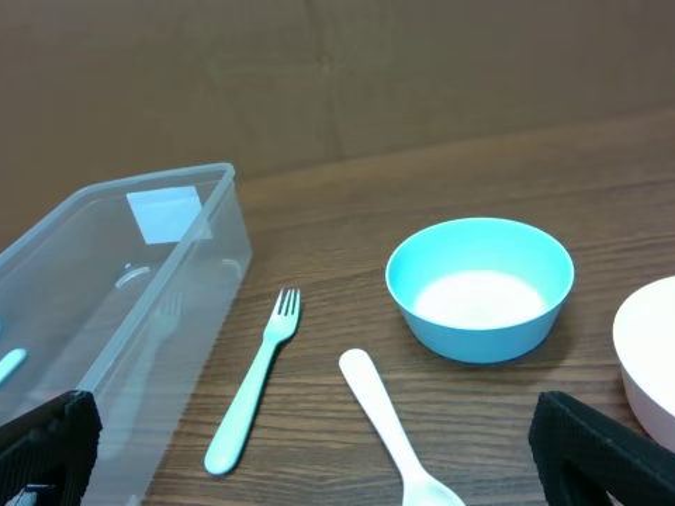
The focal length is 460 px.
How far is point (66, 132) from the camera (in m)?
0.66
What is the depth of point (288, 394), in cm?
31.9
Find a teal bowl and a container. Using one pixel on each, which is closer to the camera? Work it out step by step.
Teal bowl: at (478, 274), depth ≈ 36.2 cm
Container: at (110, 287), depth ≈ 48.7 cm
Comparison: 36.2 < 48.7
Closer: teal bowl
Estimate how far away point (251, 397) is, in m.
0.32
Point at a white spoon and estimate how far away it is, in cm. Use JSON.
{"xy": [355, 359], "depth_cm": 32.1}
